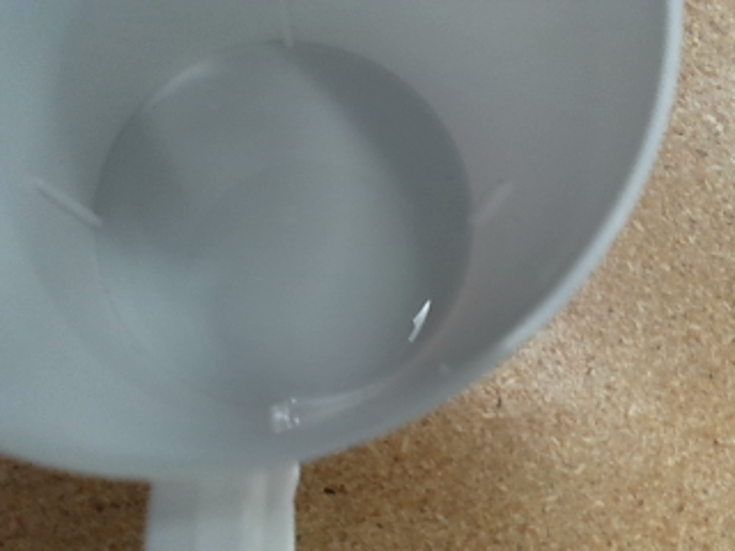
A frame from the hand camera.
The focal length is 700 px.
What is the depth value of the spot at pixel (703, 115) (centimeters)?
17.4cm
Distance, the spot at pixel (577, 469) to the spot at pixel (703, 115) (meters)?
0.091m
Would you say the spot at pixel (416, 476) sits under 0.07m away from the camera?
no
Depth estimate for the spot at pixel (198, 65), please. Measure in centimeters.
14.1cm
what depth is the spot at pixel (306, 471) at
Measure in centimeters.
15.4cm
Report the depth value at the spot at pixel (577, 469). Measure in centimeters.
15.7cm
